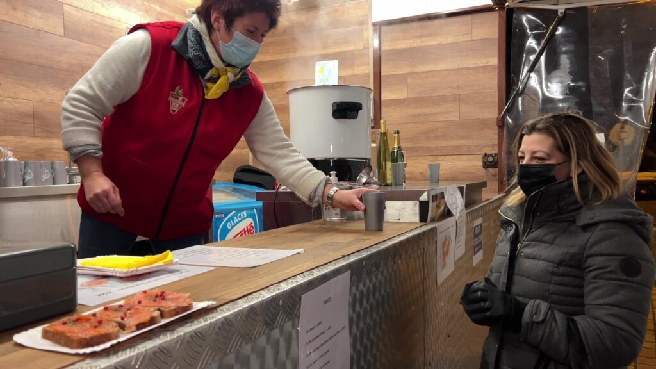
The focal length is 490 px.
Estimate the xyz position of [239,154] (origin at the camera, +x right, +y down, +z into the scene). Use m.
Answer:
(-0.83, -0.29, 4.62)

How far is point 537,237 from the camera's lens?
4.29ft

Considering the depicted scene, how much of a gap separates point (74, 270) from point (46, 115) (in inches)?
107

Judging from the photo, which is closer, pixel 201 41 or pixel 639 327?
pixel 639 327

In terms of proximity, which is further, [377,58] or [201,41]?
[377,58]

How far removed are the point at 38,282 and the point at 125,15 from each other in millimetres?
3380

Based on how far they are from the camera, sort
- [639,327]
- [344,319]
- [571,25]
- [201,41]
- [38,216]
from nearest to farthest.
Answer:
1. [344,319]
2. [639,327]
3. [201,41]
4. [38,216]
5. [571,25]

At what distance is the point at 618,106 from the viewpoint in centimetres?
338

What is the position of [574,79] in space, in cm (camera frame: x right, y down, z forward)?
(175, -75, 348)

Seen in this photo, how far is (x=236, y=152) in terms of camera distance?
180 inches

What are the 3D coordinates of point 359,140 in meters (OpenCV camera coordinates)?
(0.14, -0.20, 2.26)

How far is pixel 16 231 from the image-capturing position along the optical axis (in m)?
2.29

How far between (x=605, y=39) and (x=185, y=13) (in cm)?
322

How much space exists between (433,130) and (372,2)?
45.4 inches

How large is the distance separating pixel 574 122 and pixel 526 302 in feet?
1.72

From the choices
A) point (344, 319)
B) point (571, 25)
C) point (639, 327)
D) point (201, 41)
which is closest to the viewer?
point (344, 319)

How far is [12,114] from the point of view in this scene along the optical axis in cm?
269

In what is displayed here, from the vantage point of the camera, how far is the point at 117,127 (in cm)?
143

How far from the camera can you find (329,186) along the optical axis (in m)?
1.58

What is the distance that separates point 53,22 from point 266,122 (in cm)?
202

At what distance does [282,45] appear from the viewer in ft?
14.7

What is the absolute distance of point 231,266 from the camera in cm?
87

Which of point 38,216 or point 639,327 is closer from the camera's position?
point 639,327
